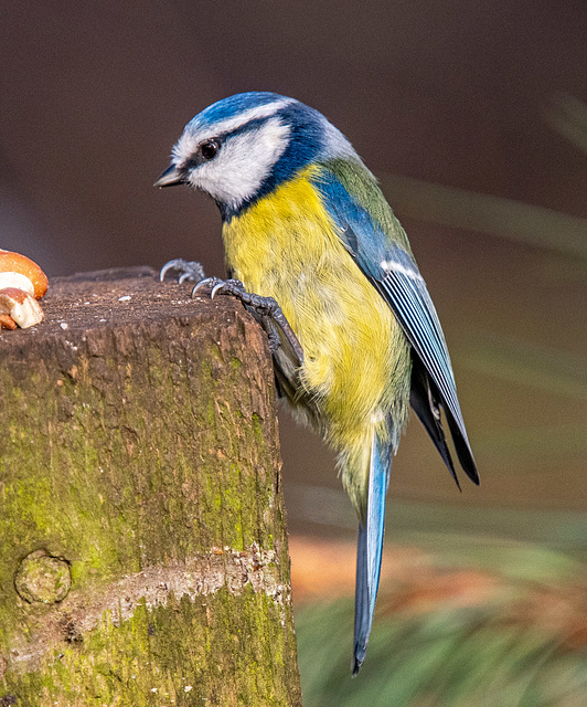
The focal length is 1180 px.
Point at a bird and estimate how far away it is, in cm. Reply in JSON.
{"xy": [327, 295], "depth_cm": 21.3}
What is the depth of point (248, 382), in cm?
17.0
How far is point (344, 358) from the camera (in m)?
0.215
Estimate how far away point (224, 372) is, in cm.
16.8
